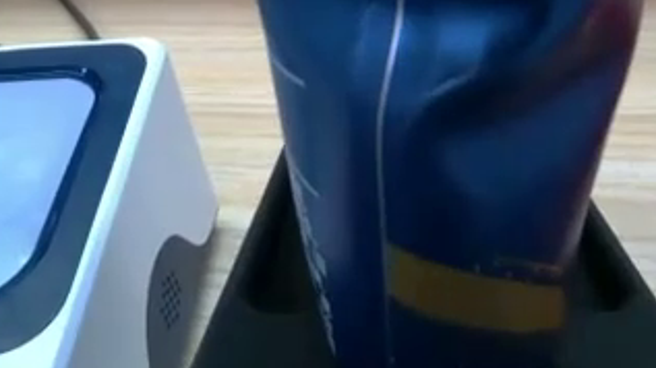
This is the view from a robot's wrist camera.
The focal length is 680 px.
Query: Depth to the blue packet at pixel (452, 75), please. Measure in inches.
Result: 2.0 inches
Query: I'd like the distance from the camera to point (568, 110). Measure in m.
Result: 0.054 meters
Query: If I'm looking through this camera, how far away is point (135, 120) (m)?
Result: 0.167 meters
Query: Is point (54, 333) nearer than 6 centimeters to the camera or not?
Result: no
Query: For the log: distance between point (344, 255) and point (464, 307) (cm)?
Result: 1.2 centimeters
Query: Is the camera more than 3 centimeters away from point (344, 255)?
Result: yes
